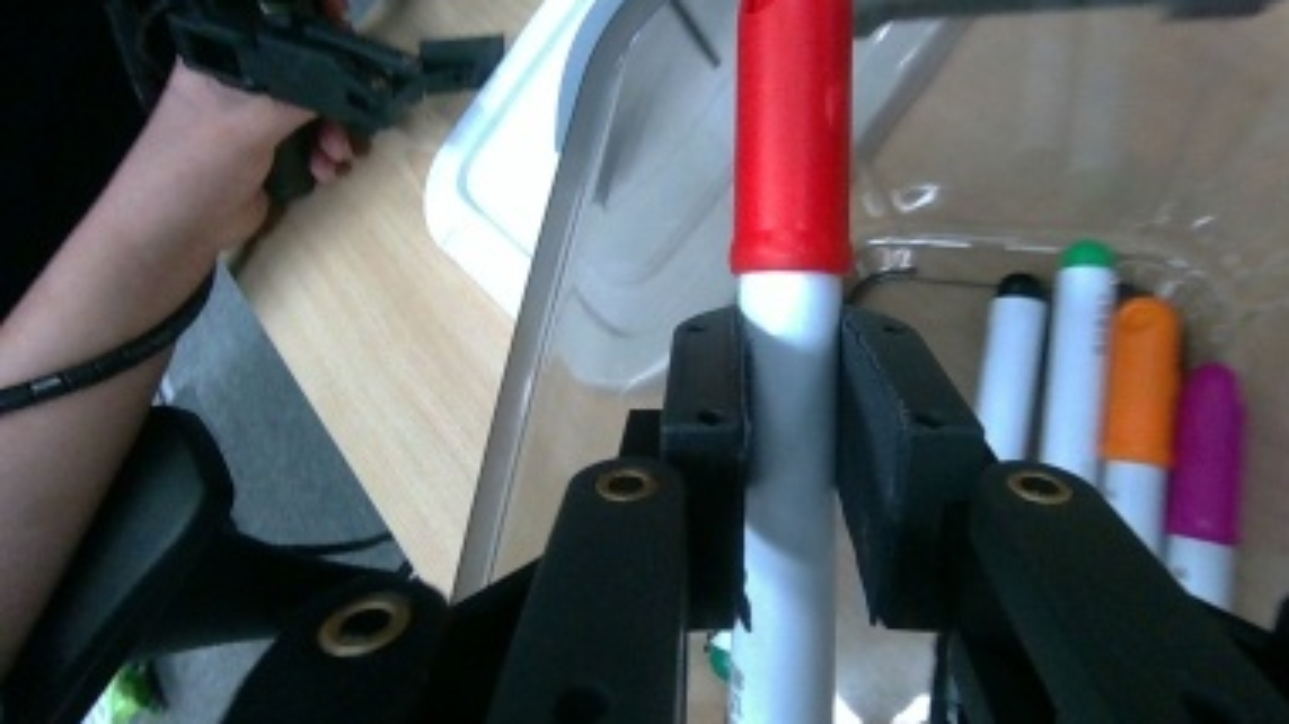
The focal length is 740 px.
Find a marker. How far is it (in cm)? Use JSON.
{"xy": [1009, 383], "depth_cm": 21.5}
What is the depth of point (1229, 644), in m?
0.05
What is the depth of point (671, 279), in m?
0.28
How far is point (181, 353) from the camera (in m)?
1.43
